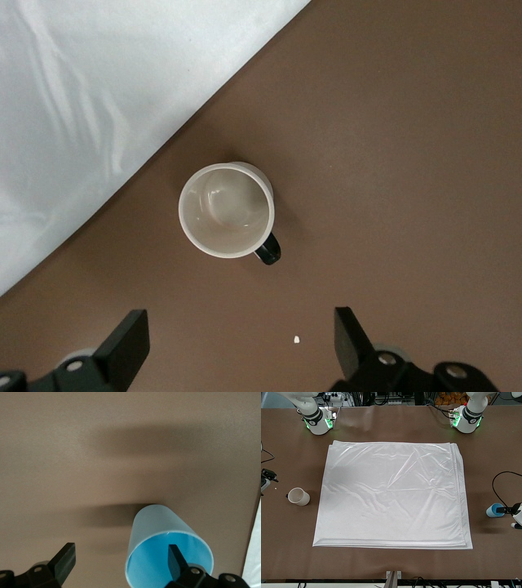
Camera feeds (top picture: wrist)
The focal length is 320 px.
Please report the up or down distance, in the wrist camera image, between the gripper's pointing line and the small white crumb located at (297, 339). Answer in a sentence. That's 16.1 centimeters down, gripper frame.
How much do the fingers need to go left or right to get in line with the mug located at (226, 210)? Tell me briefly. Looks like 3.3 centimeters to the left.
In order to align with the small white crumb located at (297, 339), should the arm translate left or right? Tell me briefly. Right!
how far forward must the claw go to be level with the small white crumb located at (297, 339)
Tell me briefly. About 24.3 centimeters, forward only.
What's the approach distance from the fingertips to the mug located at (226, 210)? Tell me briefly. 23.9 centimeters or so.
